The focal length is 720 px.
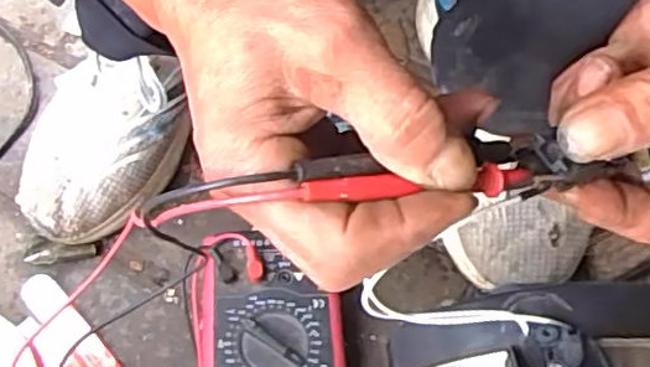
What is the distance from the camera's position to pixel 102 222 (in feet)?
1.596

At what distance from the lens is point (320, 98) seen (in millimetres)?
232

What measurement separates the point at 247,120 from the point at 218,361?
251mm

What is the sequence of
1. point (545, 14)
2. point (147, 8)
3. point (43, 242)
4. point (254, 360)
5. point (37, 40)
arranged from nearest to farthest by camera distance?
1. point (147, 8)
2. point (545, 14)
3. point (254, 360)
4. point (43, 242)
5. point (37, 40)

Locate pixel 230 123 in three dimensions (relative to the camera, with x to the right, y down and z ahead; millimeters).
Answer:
(-31, -19, 228)

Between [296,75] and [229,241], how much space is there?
0.259m

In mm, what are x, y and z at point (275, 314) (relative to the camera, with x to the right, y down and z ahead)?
(-33, 83, 457)

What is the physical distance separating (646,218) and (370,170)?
0.398ft

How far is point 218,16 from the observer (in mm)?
237

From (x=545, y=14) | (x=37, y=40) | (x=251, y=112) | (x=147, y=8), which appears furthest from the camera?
(x=37, y=40)

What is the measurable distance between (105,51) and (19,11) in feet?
0.902

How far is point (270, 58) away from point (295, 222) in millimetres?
53

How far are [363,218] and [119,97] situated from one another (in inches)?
11.48

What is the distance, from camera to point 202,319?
0.453 meters

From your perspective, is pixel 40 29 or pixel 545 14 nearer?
pixel 545 14

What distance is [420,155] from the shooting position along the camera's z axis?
9.31 inches

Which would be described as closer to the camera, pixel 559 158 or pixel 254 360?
pixel 559 158

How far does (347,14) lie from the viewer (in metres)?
0.226

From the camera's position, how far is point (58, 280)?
486 millimetres

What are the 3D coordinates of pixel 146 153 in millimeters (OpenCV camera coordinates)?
(-123, -21, 482)

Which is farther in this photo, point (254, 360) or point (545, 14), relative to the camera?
point (254, 360)

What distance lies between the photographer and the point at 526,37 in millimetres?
366

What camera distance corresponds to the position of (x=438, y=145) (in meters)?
0.236
